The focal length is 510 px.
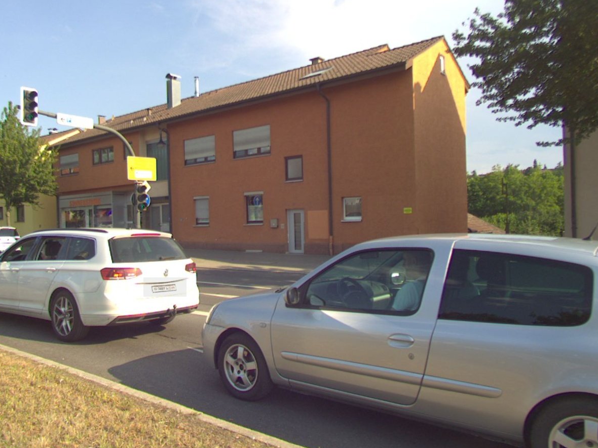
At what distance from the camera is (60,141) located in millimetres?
37460

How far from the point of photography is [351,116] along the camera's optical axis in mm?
20718

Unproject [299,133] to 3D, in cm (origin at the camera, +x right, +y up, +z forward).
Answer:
(0, 381, 2214)

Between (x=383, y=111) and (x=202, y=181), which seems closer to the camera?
(x=383, y=111)

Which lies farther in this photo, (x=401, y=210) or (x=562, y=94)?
(x=401, y=210)

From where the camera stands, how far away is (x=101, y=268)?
5933mm

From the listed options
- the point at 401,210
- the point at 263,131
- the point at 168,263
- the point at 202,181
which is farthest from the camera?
the point at 202,181

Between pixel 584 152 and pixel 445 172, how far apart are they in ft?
20.4

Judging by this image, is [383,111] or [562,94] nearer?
[562,94]

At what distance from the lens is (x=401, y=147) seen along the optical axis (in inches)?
773

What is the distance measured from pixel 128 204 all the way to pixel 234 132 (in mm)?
10380

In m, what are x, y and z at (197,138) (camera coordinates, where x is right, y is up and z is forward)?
(-5.27, 4.29, 25.75)

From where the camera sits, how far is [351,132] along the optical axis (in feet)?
68.2

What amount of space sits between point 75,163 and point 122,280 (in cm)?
2934

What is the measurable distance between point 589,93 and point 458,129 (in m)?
11.3

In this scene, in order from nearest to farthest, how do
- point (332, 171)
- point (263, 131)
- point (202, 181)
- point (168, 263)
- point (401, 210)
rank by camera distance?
point (168, 263) → point (401, 210) → point (332, 171) → point (263, 131) → point (202, 181)

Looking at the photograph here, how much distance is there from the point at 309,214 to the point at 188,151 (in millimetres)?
8213

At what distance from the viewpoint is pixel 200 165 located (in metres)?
25.7

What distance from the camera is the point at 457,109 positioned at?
76.6 feet

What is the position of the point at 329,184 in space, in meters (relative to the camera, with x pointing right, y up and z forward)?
(1.22, 1.60, 21.31)

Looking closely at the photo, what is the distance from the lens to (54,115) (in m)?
18.6

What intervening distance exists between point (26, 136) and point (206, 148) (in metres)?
11.3

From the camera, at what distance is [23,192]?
27632 millimetres
